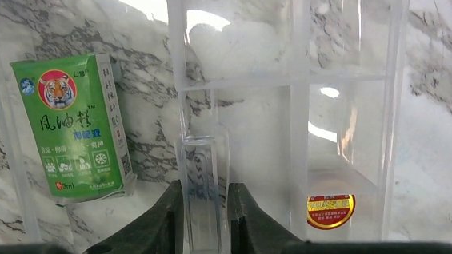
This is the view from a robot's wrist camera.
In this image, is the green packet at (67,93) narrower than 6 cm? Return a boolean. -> true
